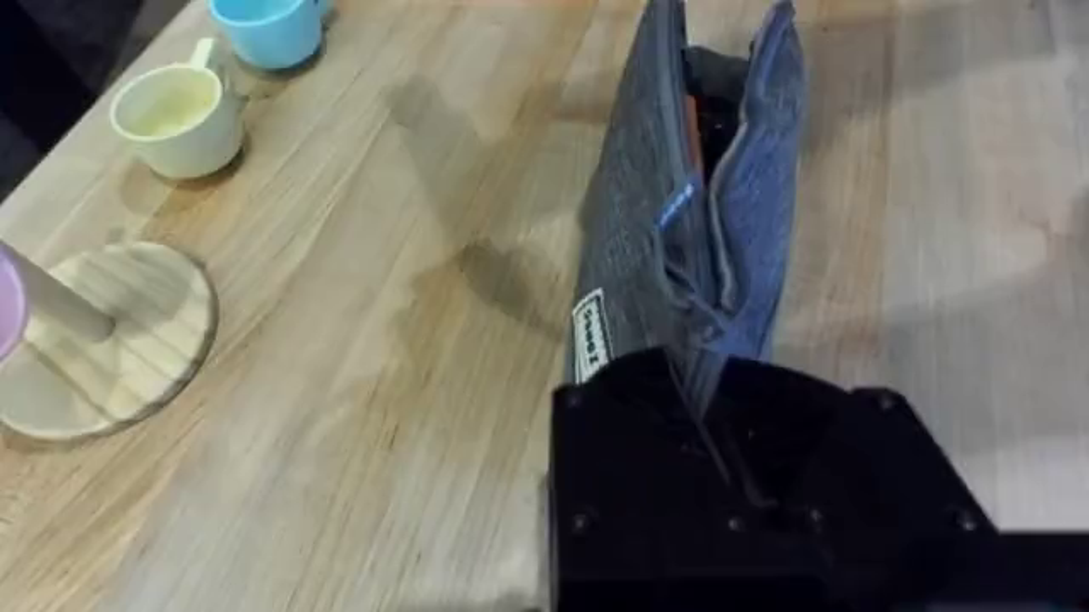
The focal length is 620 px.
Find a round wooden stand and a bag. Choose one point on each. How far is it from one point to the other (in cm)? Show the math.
Round wooden stand: at (85, 385), depth ≈ 27.1 cm
Bag: at (689, 194), depth ≈ 19.3 cm
Difference in the image plane ≈ 25.5 cm
Depth difference = 27.1 − 19.3 = 7.8 cm
Straight-line distance = √(difference in the image plane² + depth difference²) = √(25.5² + 7.8²) = 26.7 cm
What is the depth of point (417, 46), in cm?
39.0
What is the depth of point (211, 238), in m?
0.320
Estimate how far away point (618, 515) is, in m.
0.123
